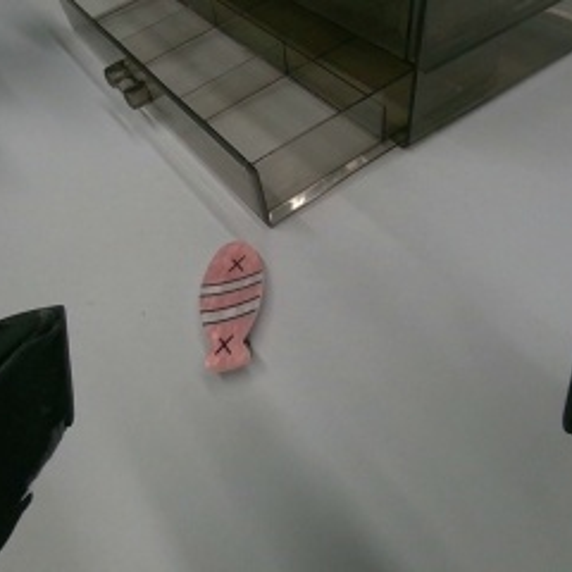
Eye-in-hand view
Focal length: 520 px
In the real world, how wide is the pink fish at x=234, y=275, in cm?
approximately 2.1 centimeters

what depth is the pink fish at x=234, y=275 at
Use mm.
approximately 190 millimeters

